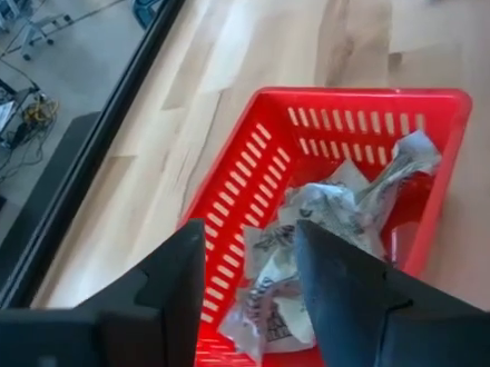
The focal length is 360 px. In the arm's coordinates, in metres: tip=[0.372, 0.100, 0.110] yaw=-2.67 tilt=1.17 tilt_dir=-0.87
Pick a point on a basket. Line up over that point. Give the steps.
Basket: pixel (348, 109)
Spot straight below the gripper: (340, 340)
Offset right in the picture ~ 0.041 m
Offset up in the picture ~ 0.093 m
Picture right, in the arm's axes = (cos(yaw), sin(yaw)) = (cos(-2.67), sin(-2.67)) = (-0.891, -0.454)
Picture up, in the arm's axes = (-sin(yaw), cos(yaw)) = (0.454, -0.891)
Move = offset right * picture right + offset up * picture up = 0.041 * (-0.891, -0.454) + 0.093 * (0.454, -0.891) = (0.006, -0.101) m
New position = tip + move = (0.372, 0.100) + (0.006, -0.101) = (0.378, -0.001) m
Distance to move = sqrt(0.006**2 + (-0.101)**2) = 0.101 m
Lined up already (within 0.02 m)? 0.101 >= 0.02, so no
